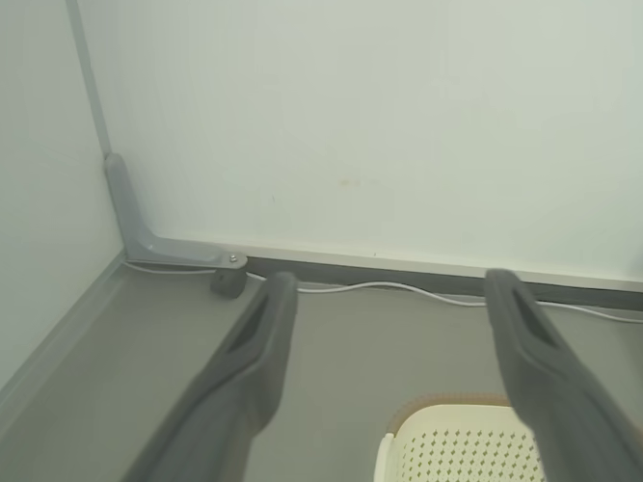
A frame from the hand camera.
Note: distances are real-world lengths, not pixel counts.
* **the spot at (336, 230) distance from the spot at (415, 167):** 0.194 m
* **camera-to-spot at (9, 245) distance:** 0.644 m
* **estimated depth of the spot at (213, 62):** 0.743 m
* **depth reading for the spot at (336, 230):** 0.881 m
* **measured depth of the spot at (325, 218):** 0.871 m
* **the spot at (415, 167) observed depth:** 0.781 m
